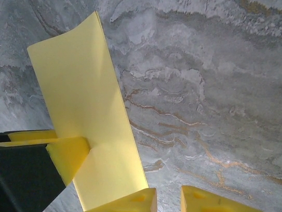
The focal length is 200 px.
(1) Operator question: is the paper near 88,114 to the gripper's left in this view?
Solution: yes
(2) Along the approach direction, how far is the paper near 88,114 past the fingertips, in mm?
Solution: around 94 millimeters
